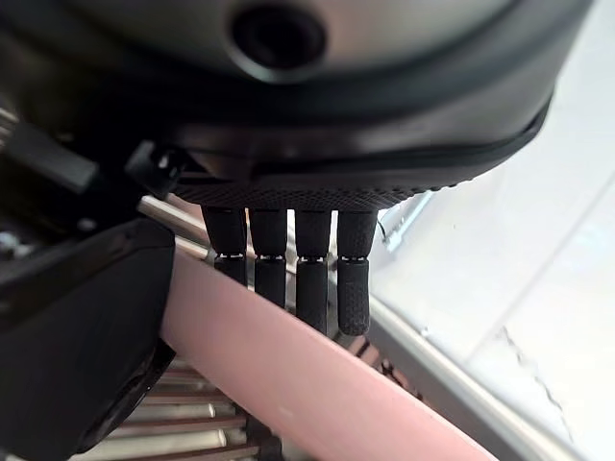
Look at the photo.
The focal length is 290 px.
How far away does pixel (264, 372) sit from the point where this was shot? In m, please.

0.073 metres

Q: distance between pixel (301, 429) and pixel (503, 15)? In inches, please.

3.6 inches

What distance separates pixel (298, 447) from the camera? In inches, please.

3.1 inches

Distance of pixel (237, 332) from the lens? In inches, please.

3.0 inches

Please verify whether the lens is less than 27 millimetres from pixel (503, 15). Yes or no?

No

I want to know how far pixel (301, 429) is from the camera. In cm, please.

7.2 centimetres

